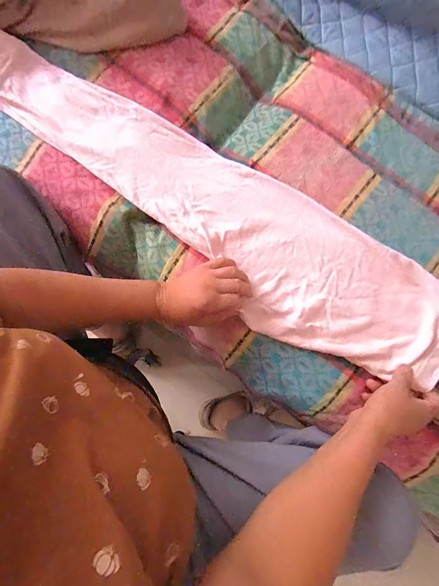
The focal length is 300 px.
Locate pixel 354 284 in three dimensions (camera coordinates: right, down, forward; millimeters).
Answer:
(209, -10, 475)

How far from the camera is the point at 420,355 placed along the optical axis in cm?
44.5

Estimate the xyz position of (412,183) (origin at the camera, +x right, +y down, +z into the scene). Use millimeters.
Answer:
(323, -181, 531)

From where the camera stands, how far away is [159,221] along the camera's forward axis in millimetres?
490

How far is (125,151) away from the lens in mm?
505

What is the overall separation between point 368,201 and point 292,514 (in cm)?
47.1

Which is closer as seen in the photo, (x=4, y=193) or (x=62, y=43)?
(x=4, y=193)

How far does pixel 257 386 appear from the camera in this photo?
506 mm

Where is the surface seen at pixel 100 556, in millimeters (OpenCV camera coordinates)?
(-74, 165, 172)

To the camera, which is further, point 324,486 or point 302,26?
point 302,26

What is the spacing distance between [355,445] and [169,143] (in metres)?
0.518

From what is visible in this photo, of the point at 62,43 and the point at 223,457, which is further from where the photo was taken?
the point at 62,43

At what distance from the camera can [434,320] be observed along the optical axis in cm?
45.7

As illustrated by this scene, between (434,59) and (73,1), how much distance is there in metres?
0.601

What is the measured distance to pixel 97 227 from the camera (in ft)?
1.675

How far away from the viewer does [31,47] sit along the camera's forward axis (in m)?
0.545

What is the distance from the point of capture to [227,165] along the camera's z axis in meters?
0.509

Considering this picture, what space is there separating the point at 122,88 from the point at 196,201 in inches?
9.38

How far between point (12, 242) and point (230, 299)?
37.7 centimetres

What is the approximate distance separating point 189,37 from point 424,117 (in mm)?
440

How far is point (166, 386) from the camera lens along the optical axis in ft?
2.910

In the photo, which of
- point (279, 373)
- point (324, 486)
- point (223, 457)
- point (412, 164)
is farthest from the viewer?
point (412, 164)

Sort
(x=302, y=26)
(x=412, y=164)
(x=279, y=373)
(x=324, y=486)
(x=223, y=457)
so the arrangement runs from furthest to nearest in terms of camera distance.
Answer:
(x=302, y=26) > (x=412, y=164) > (x=279, y=373) > (x=223, y=457) > (x=324, y=486)
